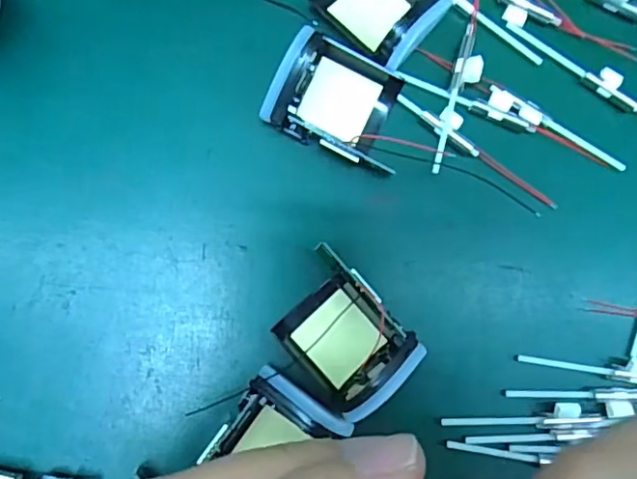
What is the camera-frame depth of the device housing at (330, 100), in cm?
20.7
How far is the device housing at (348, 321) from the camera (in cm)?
20.2
